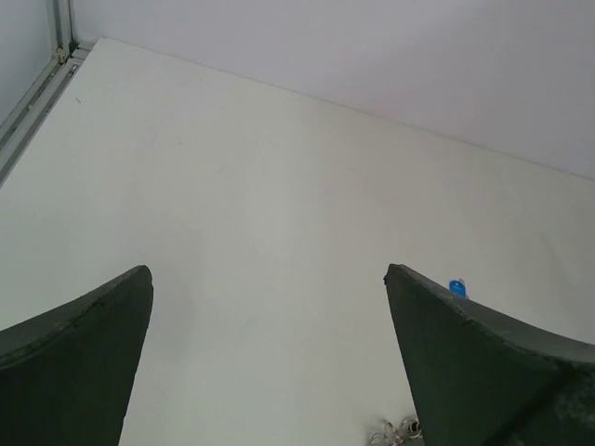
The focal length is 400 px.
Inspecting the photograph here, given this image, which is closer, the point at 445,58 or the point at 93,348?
the point at 93,348

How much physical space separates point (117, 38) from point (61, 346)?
0.717 metres

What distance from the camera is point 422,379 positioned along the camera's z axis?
0.117 metres

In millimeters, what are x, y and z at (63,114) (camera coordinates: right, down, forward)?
(-315, -146, 521)

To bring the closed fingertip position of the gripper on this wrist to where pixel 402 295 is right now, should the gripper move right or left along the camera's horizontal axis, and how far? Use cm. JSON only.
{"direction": "right", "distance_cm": 4.5}

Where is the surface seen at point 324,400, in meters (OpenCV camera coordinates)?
(0.027, 0.182, 0.409)

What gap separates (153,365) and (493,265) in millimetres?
512

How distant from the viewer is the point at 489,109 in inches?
30.80

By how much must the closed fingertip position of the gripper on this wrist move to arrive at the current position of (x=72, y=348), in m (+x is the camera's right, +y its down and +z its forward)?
(-0.040, 0.010, -0.063)

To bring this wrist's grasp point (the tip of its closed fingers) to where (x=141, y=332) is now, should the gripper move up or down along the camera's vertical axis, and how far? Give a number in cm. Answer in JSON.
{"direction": "down", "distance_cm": 1.8}

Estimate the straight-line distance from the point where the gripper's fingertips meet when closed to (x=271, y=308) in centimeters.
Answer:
31.4

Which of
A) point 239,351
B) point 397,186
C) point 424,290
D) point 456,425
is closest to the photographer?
point 456,425

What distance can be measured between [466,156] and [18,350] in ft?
2.760

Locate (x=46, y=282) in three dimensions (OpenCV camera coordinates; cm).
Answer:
(-24.9, 6.0, 38.2)

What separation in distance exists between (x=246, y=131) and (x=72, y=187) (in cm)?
27.2

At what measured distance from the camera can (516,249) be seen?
675 millimetres

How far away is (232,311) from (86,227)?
0.189m

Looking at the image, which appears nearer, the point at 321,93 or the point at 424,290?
the point at 424,290

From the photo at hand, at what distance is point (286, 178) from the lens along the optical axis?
594 millimetres

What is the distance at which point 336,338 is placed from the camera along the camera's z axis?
0.458 meters

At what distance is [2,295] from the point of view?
0.360 m

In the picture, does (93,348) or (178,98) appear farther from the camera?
(178,98)

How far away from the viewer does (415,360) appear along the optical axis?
123 mm

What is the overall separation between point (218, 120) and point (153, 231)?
0.785 feet

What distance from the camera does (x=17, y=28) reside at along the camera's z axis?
511 mm

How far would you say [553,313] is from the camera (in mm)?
609

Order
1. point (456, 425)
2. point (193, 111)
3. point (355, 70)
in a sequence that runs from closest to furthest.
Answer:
point (456, 425), point (193, 111), point (355, 70)
